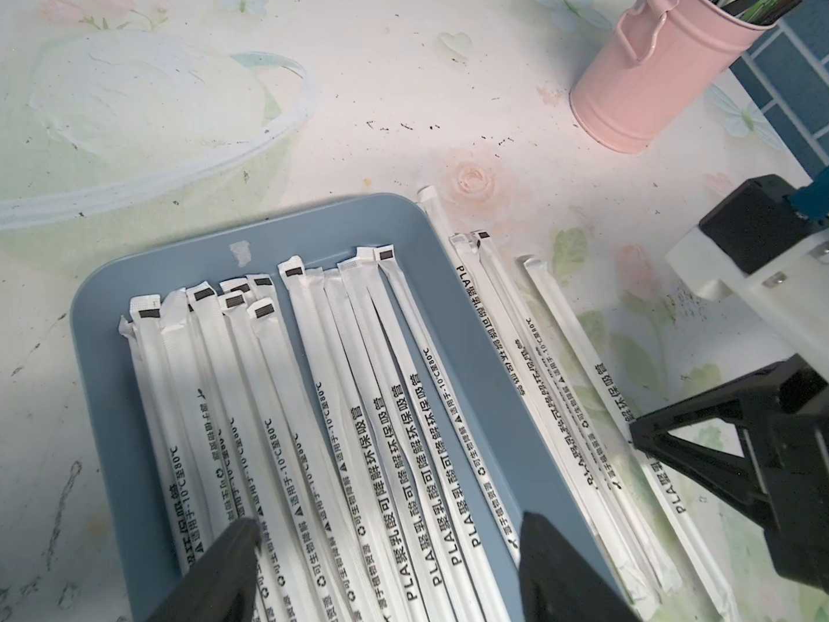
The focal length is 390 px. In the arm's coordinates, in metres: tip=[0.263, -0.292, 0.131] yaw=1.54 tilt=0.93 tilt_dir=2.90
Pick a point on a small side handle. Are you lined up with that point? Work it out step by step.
Small side handle: at (658, 4)
Where the gripper would land, going straight down: (326, 508)
Gap right in the picture ≈ 0.211 m
Gap up in the picture ≈ 0.308 m
Picture right, in the arm's axes = (cos(yaw), sin(yaw)) = (cos(1.54), sin(1.54)) = (0.031, 1.000)
Picture up, in the arm's axes = (-sin(yaw), cos(yaw)) = (-1.000, 0.031)
Move = gap right × picture right + gap up × picture up = 0.211 × (0.031, 1.000) + 0.308 × (-1.000, 0.031) = (-0.301, 0.221) m
Goal = tip + move = (0.263, -0.292) + (-0.301, 0.221) = (-0.038, -0.071) m
Length of the move = √((-0.301)² + 0.221²) = 0.373 m
Lined up (within 0.02 m)? 0.373 ≥ 0.02, so no
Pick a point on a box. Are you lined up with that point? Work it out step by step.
Box: at (180, 265)
Where the gripper would land, going straight down: (326, 508)
Gap right in the picture ≈ -0.083 m
Gap up in the picture ≈ 0.106 m
Picture right, in the arm's axes = (cos(yaw), sin(yaw)) = (cos(1.54), sin(1.54)) = (0.031, 1.000)
Picture up, in the arm's axes = (-sin(yaw), cos(yaw)) = (-1.000, 0.031)
Move = gap right × picture right + gap up × picture up = -0.083 × (0.031, 1.000) + 0.106 × (-1.000, 0.031) = (-0.109, -0.080) m
Goal = tip + move = (0.263, -0.292) + (-0.109, -0.080) = (0.154, -0.372) m
Length of the move = √((-0.109)² + (-0.080)²) = 0.135 m
Lined up (within 0.02 m)? 0.135 ≥ 0.02, so no
